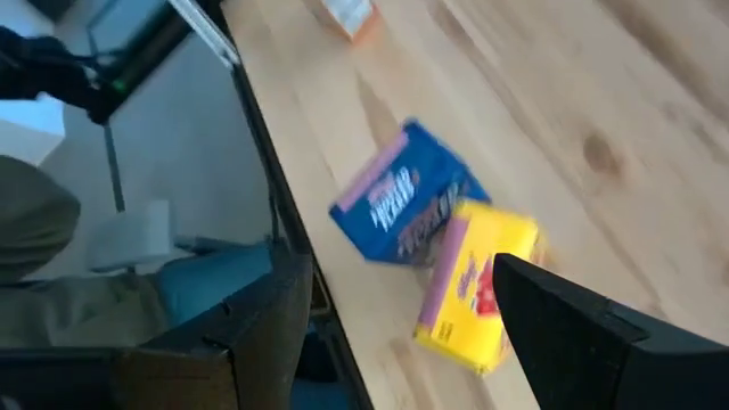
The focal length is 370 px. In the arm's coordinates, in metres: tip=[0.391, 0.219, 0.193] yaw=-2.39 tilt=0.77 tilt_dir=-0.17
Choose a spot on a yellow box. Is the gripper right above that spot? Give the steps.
Yellow box: pixel (476, 284)
Where the gripper would land: (471, 276)
Gap right in the picture ≈ 0.002 m
Gap up in the picture ≈ -0.003 m
Picture right, in the arm's axes = (cos(yaw), sin(yaw)) = (cos(-2.39), sin(-2.39)) = (-0.731, -0.683)
Picture up, in the arm's axes = (-sin(yaw), cos(yaw)) = (0.683, -0.731)
Move = gap right * picture right + gap up * picture up = 0.002 * (-0.731, -0.683) + (-0.003) * (0.683, -0.731) = (-0.004, 0.001) m
Target = tip + move = (0.391, 0.219) + (-0.004, 0.001) = (0.387, 0.220) m
Distance to move = sqrt((-0.004)^2 + 0.001^2) = 0.004 m
Lined up (within 0.02 m)? 0.004 < 0.02, so yes
